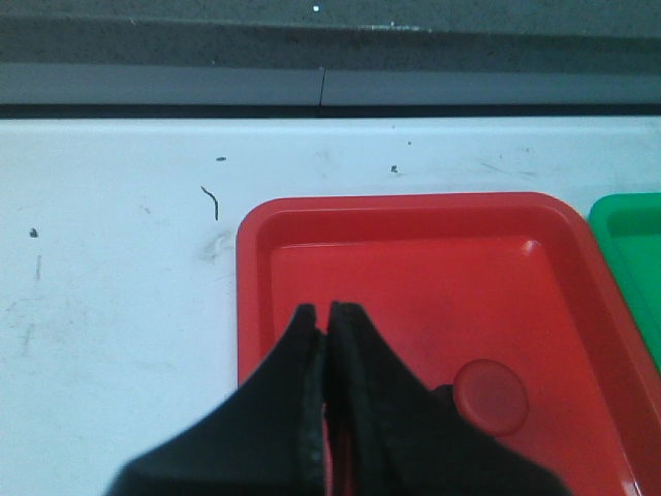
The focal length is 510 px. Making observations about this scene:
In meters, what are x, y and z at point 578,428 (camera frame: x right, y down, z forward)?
(0.158, 0.130, 0.326)

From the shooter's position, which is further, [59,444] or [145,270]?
[145,270]

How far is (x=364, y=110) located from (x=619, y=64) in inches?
8.86

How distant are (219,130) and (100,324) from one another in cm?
18.9

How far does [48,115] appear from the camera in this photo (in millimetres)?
425

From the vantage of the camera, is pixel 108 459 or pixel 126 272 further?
pixel 126 272

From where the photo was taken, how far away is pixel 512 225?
15.73 inches

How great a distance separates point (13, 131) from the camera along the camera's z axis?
41.2cm

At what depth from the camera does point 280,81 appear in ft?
1.404

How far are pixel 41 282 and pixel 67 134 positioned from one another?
0.136 meters

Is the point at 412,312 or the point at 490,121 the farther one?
the point at 490,121

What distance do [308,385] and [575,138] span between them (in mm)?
479

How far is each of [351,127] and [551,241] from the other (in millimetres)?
194

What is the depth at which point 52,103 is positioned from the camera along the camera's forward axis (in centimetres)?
42.6

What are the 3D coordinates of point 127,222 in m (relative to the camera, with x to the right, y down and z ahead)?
(-0.151, -0.002, 0.378)

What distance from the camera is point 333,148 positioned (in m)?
0.444

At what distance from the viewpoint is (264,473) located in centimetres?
5.8

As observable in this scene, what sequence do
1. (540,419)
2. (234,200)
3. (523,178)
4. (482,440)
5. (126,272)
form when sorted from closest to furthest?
1. (482,440)
2. (540,419)
3. (126,272)
4. (234,200)
5. (523,178)

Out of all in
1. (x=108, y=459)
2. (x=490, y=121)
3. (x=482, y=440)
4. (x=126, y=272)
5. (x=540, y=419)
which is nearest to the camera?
(x=482, y=440)

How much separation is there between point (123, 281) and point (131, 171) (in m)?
0.099

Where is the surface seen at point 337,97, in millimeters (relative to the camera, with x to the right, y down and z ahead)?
(5, -115, 456)

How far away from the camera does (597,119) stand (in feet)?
1.662

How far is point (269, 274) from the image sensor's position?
359 millimetres
